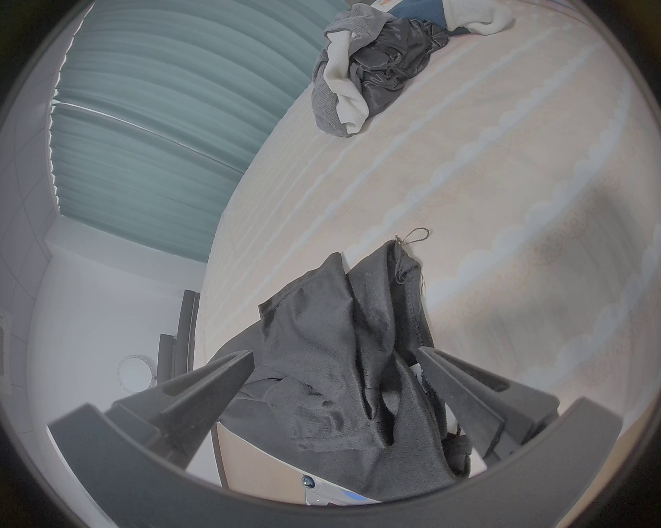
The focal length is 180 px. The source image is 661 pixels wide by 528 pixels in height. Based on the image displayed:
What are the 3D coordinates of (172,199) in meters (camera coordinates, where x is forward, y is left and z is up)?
(1.426, 1.654, 0.680)

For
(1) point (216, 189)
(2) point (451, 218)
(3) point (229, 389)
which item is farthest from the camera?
(1) point (216, 189)

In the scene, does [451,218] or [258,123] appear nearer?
[451,218]

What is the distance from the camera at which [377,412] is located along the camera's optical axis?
95 mm

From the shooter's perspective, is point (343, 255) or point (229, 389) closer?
point (229, 389)

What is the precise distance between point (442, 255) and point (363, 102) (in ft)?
0.775

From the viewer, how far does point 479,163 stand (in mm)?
102

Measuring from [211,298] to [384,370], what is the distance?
2.663 ft

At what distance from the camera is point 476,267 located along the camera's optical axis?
94 millimetres

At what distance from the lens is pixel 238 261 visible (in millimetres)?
490

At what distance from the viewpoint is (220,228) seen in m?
1.152

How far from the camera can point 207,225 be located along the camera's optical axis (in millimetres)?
1841

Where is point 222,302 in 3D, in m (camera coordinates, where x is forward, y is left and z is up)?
(0.516, 0.346, -0.122)

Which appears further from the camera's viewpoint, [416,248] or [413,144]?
[413,144]

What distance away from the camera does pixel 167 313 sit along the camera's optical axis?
1793 mm

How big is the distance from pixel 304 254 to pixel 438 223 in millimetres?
167

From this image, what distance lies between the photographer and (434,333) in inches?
4.03

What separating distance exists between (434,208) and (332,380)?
157 millimetres

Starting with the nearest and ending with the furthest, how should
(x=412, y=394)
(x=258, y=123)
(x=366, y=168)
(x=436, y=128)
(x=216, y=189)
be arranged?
1. (x=412, y=394)
2. (x=436, y=128)
3. (x=366, y=168)
4. (x=258, y=123)
5. (x=216, y=189)

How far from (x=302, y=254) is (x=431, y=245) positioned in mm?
167

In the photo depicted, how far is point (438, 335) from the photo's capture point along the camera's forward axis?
10.1 centimetres

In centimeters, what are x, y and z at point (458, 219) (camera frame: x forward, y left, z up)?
(11.0, -9.2, 3.2)

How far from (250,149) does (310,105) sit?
1.118m
